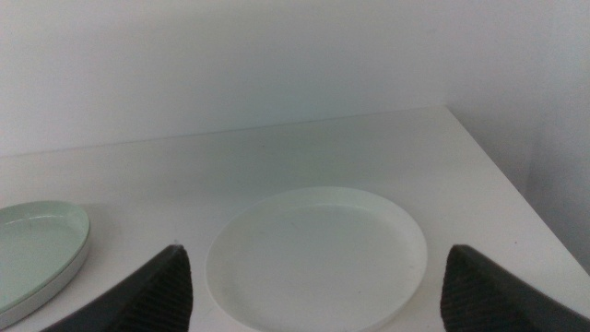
Say whether the arm needs to shift left or right to align with the mint bowl seen at (x=38, y=250). left
Does the white bowl seen at (x=319, y=254) lie left or right of the jaws? right
Compute the distance along the gripper's forward axis from the finger tips to the mint bowl seen at (x=38, y=250). Report lengths in inches. approximately 10.6 inches
